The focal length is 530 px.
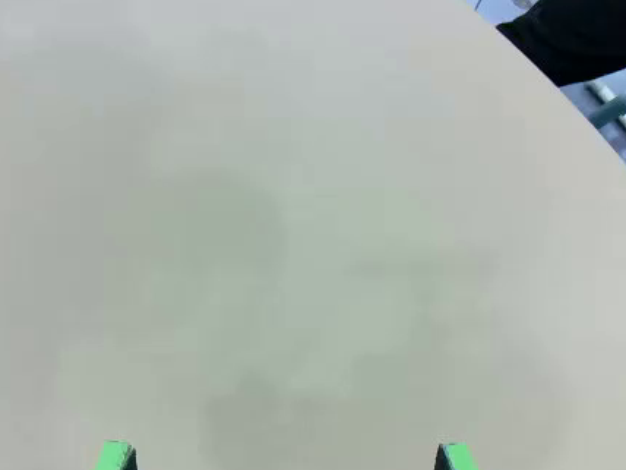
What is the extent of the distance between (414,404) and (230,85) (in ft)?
0.655

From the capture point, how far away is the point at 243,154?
10.91 inches

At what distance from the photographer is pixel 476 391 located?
27.7 centimetres

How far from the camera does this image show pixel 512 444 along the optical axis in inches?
10.81

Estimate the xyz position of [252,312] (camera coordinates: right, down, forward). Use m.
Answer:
(-0.030, 0.038, 0.258)

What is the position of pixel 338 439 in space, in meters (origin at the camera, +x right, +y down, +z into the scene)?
(0.013, 0.102, 0.252)

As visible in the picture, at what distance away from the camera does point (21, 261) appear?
235mm

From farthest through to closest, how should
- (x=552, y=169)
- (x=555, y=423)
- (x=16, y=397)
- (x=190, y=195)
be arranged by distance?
1. (x=552, y=169)
2. (x=555, y=423)
3. (x=190, y=195)
4. (x=16, y=397)

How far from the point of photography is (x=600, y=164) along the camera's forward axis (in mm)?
344

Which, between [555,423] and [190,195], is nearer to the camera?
[190,195]

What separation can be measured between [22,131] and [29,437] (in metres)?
0.158

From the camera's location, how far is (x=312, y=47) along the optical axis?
1.000 ft

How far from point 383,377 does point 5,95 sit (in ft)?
0.844

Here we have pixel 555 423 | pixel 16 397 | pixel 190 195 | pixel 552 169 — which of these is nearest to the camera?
pixel 16 397

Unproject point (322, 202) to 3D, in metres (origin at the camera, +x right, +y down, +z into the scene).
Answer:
(0.005, -0.017, 0.281)

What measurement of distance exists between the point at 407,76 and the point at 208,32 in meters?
0.122

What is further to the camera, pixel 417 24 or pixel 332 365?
pixel 417 24

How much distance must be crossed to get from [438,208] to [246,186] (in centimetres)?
10.9

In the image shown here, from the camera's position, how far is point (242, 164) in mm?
275

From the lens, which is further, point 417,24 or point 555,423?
point 417,24

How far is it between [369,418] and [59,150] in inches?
8.38

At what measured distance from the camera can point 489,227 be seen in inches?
11.97

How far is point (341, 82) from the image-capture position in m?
0.303
